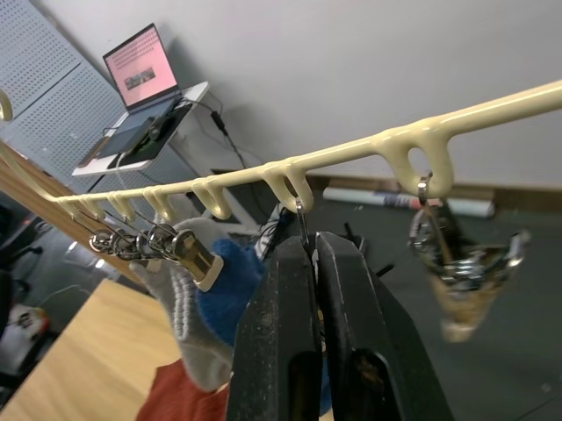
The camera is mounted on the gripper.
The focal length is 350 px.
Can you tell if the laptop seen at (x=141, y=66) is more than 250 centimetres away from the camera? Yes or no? No
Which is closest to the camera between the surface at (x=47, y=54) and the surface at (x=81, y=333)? surface at (x=81, y=333)
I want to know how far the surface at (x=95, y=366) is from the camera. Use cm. 51.4
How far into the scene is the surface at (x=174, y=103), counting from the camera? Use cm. 120.1
